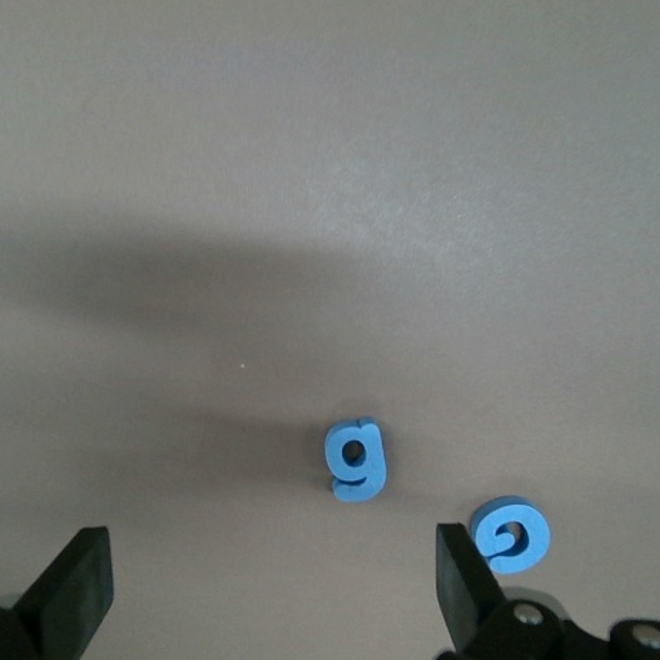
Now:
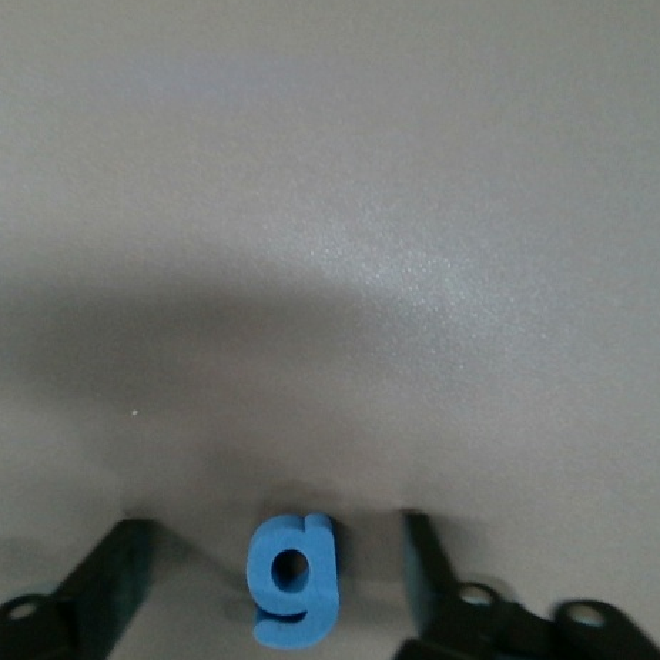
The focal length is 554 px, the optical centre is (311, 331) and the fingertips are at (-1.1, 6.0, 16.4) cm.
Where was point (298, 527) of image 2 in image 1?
[357, 426]
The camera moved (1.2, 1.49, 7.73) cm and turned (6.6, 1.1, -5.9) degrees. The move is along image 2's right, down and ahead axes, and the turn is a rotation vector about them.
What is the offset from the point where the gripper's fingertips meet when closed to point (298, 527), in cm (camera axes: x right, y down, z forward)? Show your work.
Match in image 1: (357, 426)
Lens distortion: small
Corrected for the turn = (357, 426) rotated by (-6.6, -1.1, 5.9) degrees = (334, 497)
Shift in x = 334 − 298 = 36 px
Pixels from centre = 334 − 311 = 23 px
Depth = (focal length × move right − pixels from centre × move ahead) ÷ shift = (554 × 1.2 − 23 × 7.73) ÷ 36 = (664.8 − 177.79) ÷ 36 = 487.01 ÷ 36 = 13.5 cm
Right of the camera = (x − centre x) × depth ÷ focal length = (298 − 311) × 13.5 ÷ 554 = -0.3 cm
Down from the camera = (y − centre y) × depth ÷ focal length = (527 − 331) × 13.5 ÷ 554 = 4.8 cm
From the fingertips = (right, down, depth) − fingertips = (-0.3, 4.8, 13.5) − (-1.1, 6.0, 16.4) = (0.8, -1.2, -2.9) cm
Between the fingers? maybe
